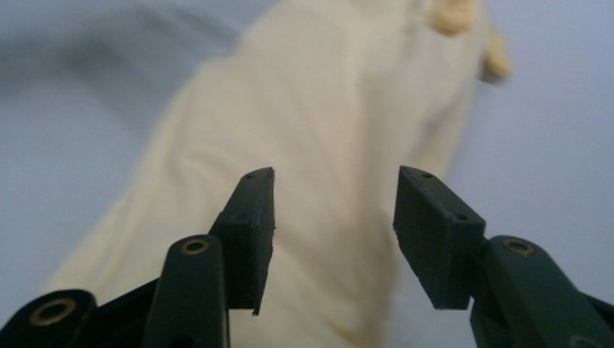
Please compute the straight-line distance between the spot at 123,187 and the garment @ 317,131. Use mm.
120 mm.
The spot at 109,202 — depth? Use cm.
18.1 cm.
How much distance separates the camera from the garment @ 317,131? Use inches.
7.3 in.
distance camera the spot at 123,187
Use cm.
18.6 cm.
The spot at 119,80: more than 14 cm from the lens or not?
Yes.
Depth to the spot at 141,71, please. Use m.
0.244 m.
